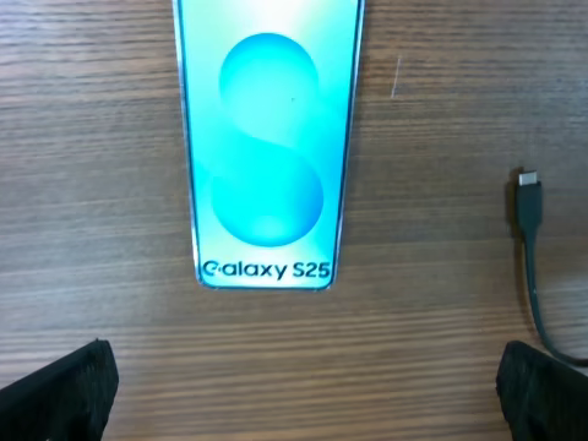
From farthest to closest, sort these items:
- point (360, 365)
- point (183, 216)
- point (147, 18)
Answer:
point (360, 365) > point (183, 216) > point (147, 18)

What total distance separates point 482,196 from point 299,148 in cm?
10.0

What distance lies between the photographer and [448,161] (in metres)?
0.19

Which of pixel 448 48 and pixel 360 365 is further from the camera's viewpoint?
pixel 360 365

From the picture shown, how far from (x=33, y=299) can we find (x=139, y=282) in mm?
57

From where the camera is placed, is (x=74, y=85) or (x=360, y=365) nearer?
(x=74, y=85)

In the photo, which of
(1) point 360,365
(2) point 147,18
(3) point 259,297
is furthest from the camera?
(1) point 360,365

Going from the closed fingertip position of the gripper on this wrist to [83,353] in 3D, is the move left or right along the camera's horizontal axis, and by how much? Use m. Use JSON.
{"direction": "left", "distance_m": 0.048}

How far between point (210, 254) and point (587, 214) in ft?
0.67

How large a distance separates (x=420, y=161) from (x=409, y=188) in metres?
0.01

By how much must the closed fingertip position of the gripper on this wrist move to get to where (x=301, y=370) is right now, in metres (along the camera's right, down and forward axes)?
(0.002, 0.060, 0.153)

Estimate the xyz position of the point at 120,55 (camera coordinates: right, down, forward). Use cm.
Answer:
(-7.1, -6.8, 16.6)

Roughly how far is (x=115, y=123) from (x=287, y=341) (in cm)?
14.9

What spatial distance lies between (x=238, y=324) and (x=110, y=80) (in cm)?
14.0

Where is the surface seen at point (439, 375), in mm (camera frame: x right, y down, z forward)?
(96, 102, 257)

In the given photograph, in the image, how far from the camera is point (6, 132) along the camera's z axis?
178 millimetres

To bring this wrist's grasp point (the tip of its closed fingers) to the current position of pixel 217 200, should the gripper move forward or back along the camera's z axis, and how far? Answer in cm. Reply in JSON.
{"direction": "forward", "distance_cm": 9.4}

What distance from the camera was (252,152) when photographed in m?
0.18

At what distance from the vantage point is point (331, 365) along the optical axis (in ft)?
0.81

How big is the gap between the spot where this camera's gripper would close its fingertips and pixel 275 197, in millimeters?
105

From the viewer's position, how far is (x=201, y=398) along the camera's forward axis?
254 millimetres

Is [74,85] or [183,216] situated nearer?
[74,85]

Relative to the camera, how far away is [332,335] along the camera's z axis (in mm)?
237

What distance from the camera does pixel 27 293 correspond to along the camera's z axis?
0.21 meters

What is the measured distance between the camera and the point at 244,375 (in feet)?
0.81

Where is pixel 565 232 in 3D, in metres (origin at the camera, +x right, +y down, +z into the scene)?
(0.151, 0.007, 0.213)

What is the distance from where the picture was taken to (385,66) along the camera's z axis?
17.2 centimetres
